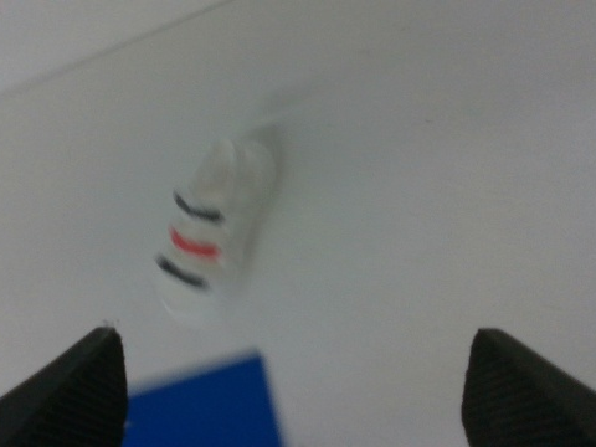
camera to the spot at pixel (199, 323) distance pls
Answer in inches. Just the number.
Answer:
14.9
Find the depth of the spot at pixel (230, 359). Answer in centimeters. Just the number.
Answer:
36.6
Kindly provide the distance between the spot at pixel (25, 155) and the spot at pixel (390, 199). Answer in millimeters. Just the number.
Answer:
312
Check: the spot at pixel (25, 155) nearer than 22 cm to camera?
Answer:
no
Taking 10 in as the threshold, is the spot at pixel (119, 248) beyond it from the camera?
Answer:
yes
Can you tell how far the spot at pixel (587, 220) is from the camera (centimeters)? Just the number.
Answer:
33.8
